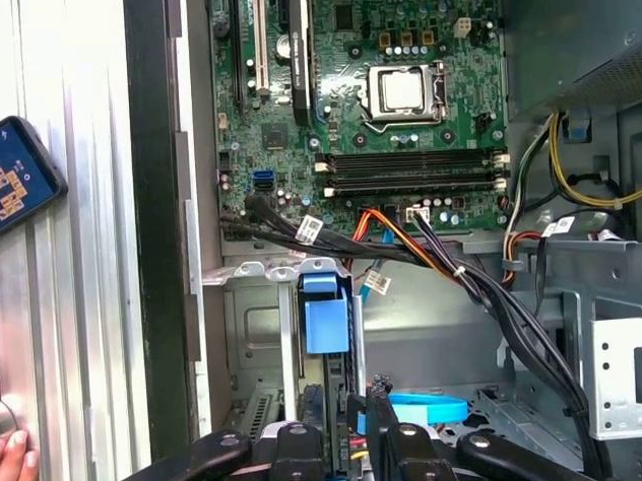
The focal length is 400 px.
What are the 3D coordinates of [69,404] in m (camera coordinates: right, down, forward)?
(-0.225, 0.147, 0.354)

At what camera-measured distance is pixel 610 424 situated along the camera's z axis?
0.200 meters

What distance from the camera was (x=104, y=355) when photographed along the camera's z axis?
35.4cm

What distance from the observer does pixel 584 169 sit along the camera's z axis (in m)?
0.359

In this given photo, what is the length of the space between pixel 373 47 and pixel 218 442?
1.095ft

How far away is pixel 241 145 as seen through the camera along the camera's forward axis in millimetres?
340

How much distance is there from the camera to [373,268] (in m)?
0.304

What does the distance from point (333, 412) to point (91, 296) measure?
0.853 feet

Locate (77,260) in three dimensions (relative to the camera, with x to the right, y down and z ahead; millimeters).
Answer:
(-216, 18, 353)

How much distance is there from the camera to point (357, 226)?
33.7 cm

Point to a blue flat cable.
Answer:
(429, 407)

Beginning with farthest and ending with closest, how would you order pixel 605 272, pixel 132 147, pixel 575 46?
pixel 575 46 → pixel 605 272 → pixel 132 147

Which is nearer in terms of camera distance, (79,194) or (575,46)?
(575,46)

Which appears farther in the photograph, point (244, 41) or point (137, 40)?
point (244, 41)

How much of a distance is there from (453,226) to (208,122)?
0.221 m

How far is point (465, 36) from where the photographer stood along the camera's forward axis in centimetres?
34.5

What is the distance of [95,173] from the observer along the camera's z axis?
353 millimetres

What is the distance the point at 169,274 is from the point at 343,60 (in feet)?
0.823
